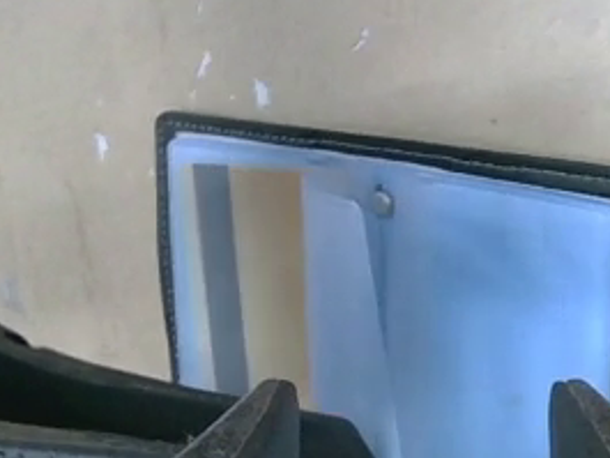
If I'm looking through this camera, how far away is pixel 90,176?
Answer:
12.8 in.
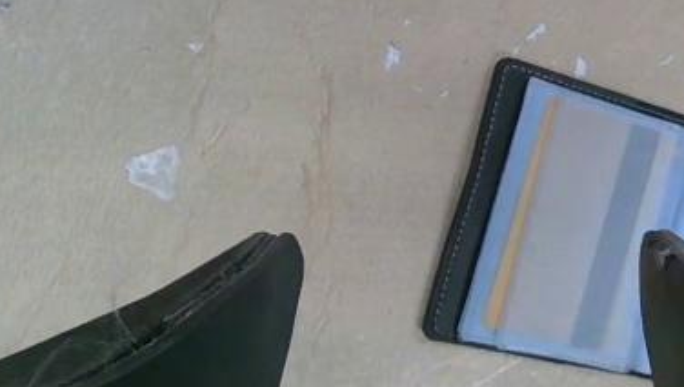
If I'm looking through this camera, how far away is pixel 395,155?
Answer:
10.8 in.
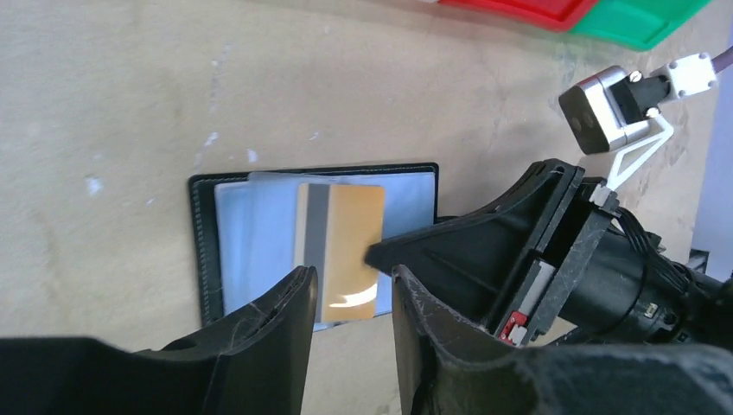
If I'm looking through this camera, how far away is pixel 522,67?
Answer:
11.4 in.
